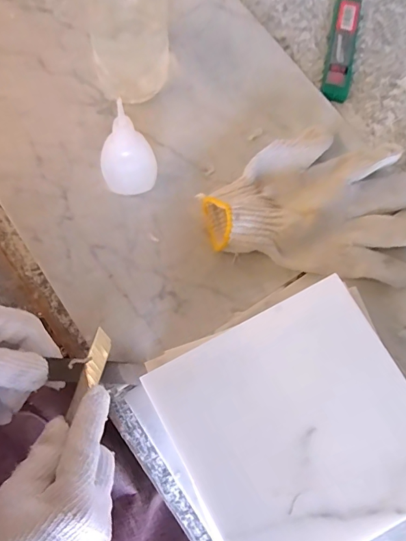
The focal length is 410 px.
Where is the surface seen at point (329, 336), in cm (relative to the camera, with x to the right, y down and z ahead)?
(8.3, 4.6, 28.1)

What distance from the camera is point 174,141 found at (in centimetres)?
39.2

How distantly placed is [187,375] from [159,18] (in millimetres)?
279

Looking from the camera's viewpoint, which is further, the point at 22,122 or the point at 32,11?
the point at 32,11

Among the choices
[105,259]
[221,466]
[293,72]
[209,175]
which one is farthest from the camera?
[293,72]

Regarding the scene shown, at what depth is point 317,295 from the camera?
11.39 inches

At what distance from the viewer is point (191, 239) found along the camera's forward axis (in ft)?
1.181

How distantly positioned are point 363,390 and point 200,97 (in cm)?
29.5

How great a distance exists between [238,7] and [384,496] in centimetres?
45.2

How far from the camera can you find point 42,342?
0.292m

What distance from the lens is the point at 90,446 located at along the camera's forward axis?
25.2 cm

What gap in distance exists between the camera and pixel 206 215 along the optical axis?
36.4 cm

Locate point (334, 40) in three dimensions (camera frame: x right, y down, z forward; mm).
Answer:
(122, -214, 444)

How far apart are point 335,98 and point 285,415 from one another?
310 mm

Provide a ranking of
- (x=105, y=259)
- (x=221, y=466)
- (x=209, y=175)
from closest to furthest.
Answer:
1. (x=221, y=466)
2. (x=105, y=259)
3. (x=209, y=175)

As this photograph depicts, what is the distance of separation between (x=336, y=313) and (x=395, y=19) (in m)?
0.346

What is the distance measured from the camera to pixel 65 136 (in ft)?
1.265

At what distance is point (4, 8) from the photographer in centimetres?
42.8

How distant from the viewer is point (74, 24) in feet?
1.428

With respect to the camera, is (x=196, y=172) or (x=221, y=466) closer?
(x=221, y=466)

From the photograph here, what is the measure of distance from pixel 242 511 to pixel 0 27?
48.1cm

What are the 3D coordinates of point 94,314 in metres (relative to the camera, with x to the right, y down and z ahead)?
(-0.090, 0.038, 0.329)

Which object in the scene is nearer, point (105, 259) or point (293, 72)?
point (105, 259)
